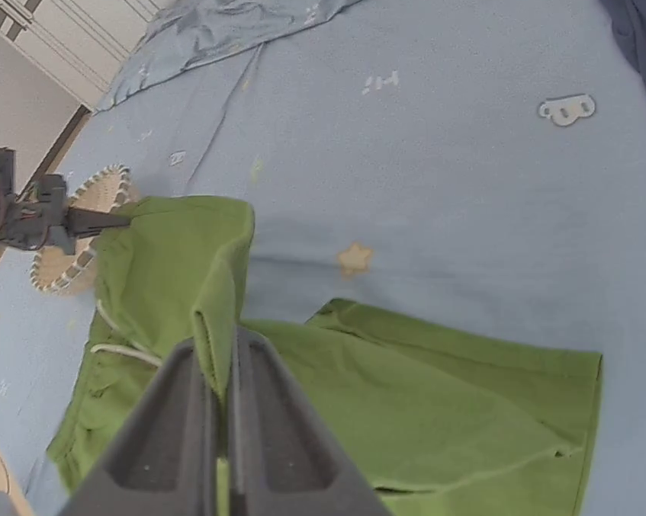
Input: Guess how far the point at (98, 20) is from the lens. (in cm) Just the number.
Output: 139.3
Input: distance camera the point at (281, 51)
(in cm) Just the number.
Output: 65.9
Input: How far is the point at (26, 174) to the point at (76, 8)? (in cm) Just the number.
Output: 208.5
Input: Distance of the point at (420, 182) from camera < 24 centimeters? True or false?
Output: False.
